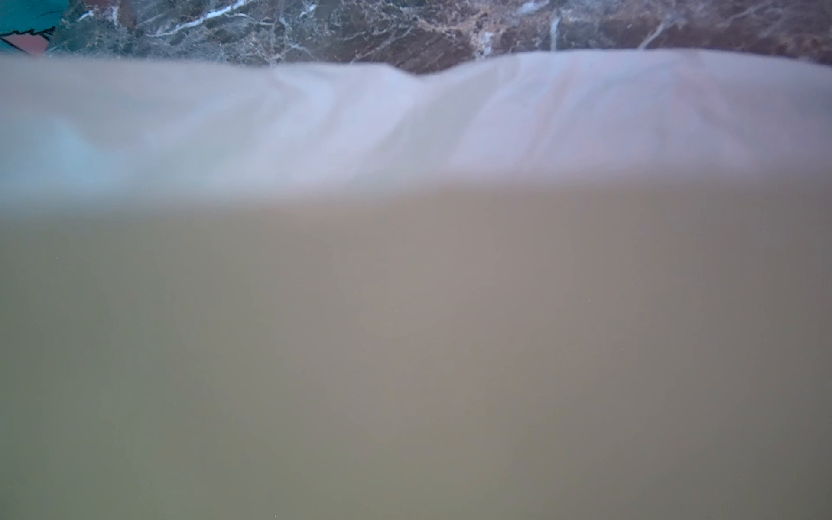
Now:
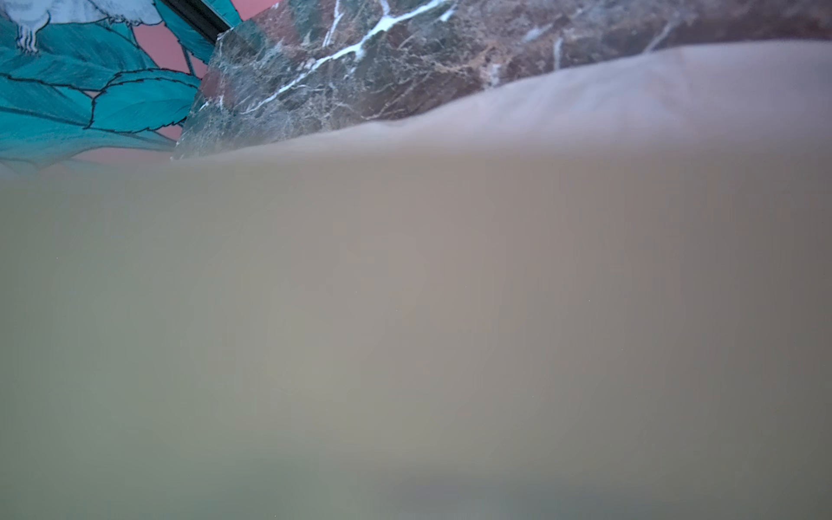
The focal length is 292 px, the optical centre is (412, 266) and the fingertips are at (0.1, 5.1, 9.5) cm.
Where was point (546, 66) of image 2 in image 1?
[542, 45]
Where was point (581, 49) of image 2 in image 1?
[578, 33]
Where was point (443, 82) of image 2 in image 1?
[427, 41]
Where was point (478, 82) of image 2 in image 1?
[468, 49]
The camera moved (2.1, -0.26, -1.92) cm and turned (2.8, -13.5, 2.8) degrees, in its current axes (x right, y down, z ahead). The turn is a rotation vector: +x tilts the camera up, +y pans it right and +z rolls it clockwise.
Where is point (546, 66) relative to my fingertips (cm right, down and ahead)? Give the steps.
In image 1: (542, 45)
Lens distortion: small
Without the rotation = (542, 45) rotated by (-2.8, 13.5, -2.8) degrees = (616, 29)
Disparity in x = 616 - 546 = 70 px
Pixels from centre = 616 - 412 = 204 px
Depth = (focal length · move right - pixels from centre · move ahead) / disparity = (292 · 2.1 - 204 · (-1.92)) / 70 = (613.2 - (-391.68)) / 70 = 1004.88 / 70 = 14.4 cm
Right of the camera ≈ 6.6 cm
Down from the camera ≈ -9.3 cm
From the fingertips = (right, down, depth) - fingertips = (6.6, -9.3, 14.4) - (0.1, 5.1, 9.5) = (6.5, -14.4, 4.9) cm
Would closing now pinch that exact spot? no
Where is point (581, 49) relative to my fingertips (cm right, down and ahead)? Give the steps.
In image 1: (578, 33)
Lens distortion: small
Without the rotation = (578, 33) rotated by (-2.8, 13.5, -2.8) degrees = (661, 7)
Disparity in x = 661 - 581 = 80 px
Pixels from centre = 661 - 412 = 249 px
Depth = (focal length · move right - pixels from centre · move ahead) / disparity = (292 · 2.1 - 249 · (-1.92)) / 80 = (613.2 - (-478.08)) / 80 = 1091.28 / 80 = 13.6 cm
Right of the camera ≈ 7.9 cm
Down from the camera ≈ -9.5 cm
From the fingertips = (right, down, depth) - fingertips = (7.9, -9.5, 13.6) - (0.1, 5.1, 9.5) = (7.8, -14.6, 4.1) cm
Would closing now pinch that exact spot? no
